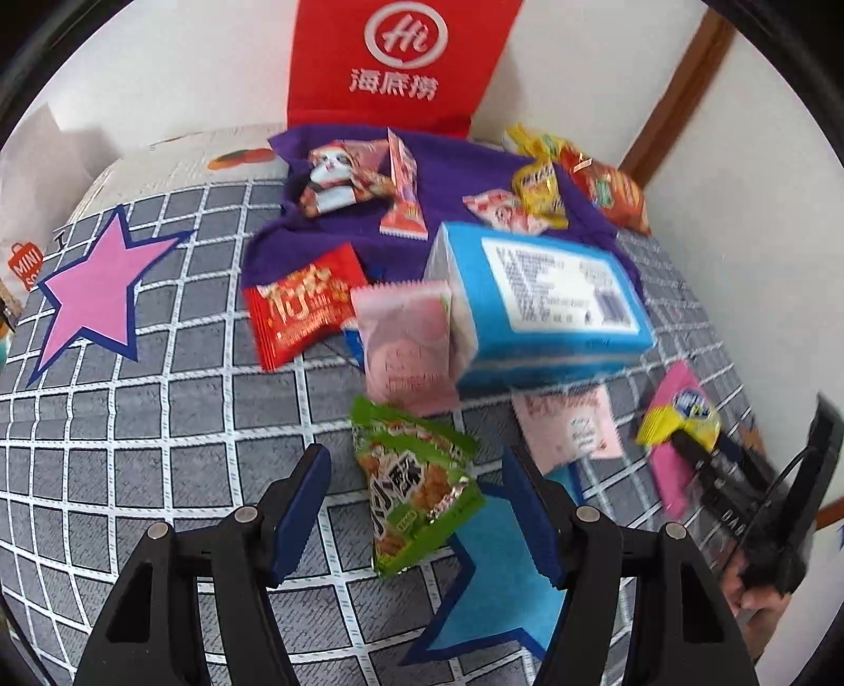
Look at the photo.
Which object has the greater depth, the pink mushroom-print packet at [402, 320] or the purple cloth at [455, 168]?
The purple cloth is further away.
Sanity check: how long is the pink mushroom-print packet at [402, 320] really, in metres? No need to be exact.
close to 0.07 m
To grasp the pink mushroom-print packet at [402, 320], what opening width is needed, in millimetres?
It measures about 44 mm.
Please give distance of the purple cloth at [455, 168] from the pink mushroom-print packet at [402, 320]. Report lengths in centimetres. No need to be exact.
That's roughly 26 cm.
